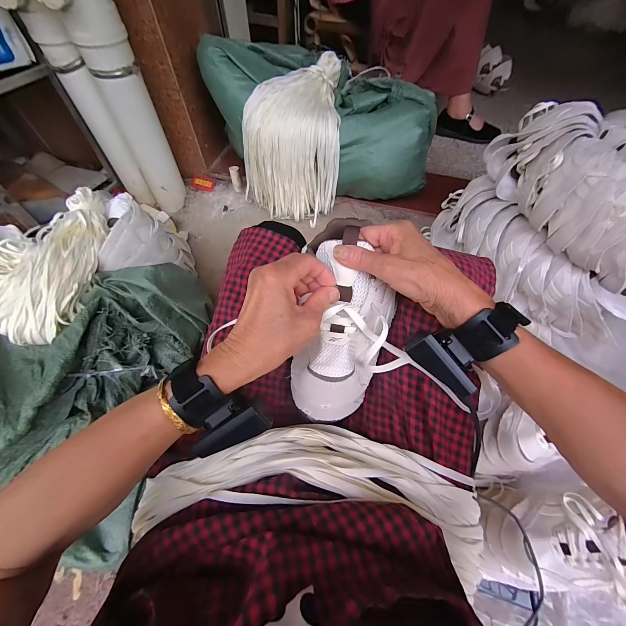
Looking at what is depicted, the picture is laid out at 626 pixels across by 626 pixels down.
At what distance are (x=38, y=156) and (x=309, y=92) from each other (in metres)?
1.029

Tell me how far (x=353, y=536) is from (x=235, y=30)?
1.457 m

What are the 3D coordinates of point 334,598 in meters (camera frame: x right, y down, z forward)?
(0.013, 0.183, 0.181)

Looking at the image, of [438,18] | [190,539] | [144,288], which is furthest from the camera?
[438,18]

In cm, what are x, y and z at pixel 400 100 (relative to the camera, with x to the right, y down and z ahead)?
(23.4, -56.8, 75.5)

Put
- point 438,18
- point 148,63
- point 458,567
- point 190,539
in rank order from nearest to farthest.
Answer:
point 190,539 → point 458,567 → point 148,63 → point 438,18

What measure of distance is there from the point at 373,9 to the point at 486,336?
1189mm

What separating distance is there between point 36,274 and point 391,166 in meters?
0.847

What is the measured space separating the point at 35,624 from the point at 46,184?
1160 mm

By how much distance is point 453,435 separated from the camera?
0.301 meters

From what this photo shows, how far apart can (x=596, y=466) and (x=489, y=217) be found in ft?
1.790

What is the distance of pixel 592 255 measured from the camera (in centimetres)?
50.1

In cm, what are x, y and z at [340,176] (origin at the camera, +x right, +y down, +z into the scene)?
(8.0, -39.5, 81.8)

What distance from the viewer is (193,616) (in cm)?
16.7

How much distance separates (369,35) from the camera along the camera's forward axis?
38.49 inches

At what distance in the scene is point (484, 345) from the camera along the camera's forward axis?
0.763ft

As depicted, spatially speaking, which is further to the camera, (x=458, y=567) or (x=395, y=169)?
(x=395, y=169)

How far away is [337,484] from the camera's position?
26.6 cm

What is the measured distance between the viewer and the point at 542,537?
463 millimetres

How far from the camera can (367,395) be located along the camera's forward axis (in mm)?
351

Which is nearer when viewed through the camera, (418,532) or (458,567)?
(418,532)

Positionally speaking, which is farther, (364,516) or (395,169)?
(395,169)

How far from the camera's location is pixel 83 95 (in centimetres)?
75.6
